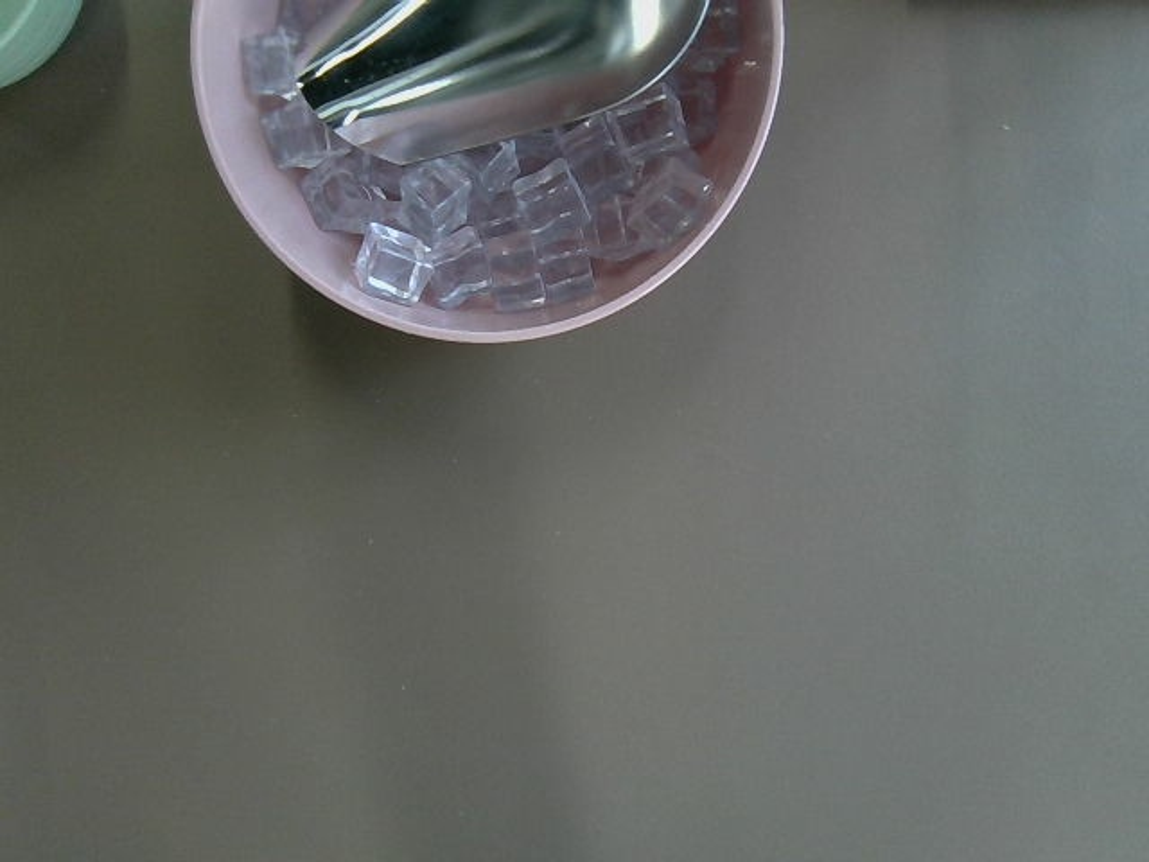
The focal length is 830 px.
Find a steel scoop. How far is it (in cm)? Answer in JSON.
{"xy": [413, 79], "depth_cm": 28.8}
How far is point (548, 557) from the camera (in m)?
0.376
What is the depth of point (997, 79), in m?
0.360
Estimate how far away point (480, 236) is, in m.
0.315
